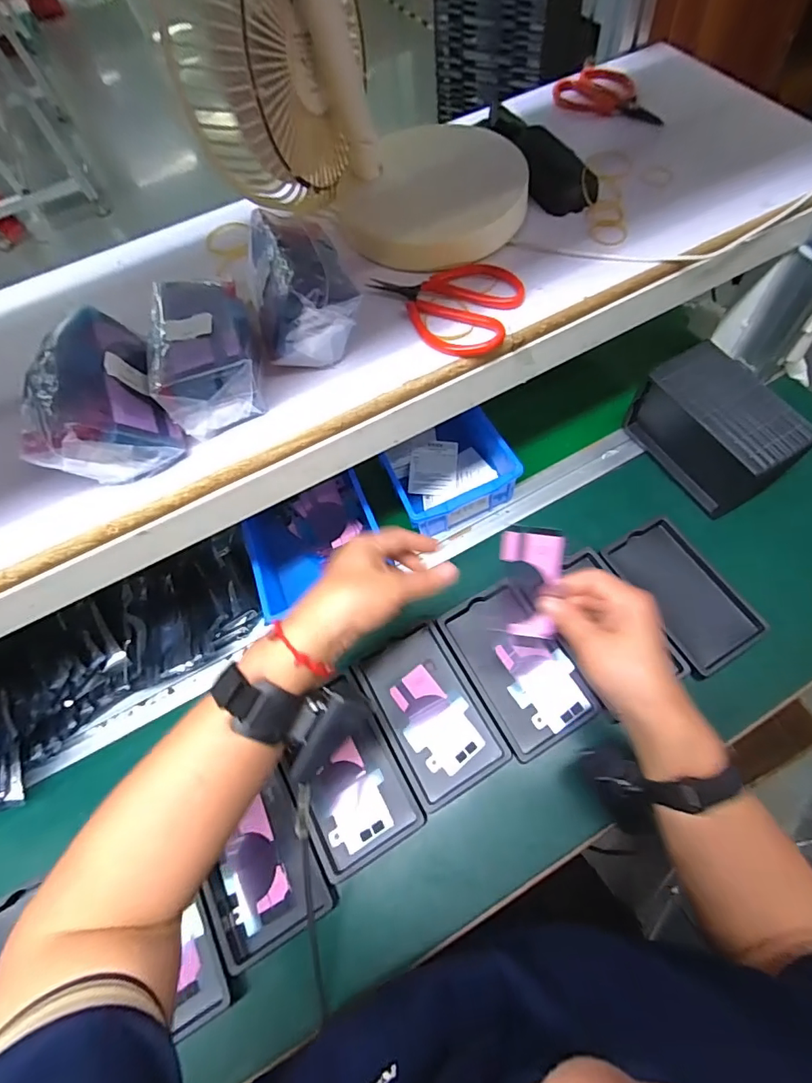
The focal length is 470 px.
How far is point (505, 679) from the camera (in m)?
0.472
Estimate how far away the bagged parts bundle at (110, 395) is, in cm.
32.0
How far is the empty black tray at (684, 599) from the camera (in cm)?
50.7
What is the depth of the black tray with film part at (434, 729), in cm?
46.5
